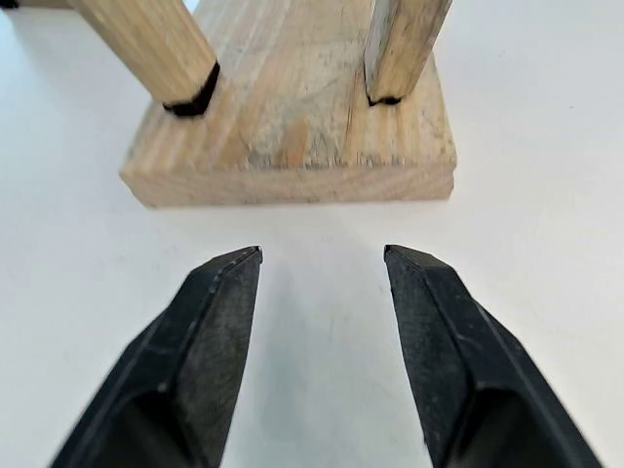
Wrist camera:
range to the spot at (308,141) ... 12.4cm.
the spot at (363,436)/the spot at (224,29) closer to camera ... The spot at (363,436).
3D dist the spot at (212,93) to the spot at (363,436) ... 15.5cm.
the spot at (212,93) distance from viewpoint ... 14.2cm.
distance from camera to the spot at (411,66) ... 11.5cm.
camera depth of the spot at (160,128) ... 13.8cm.
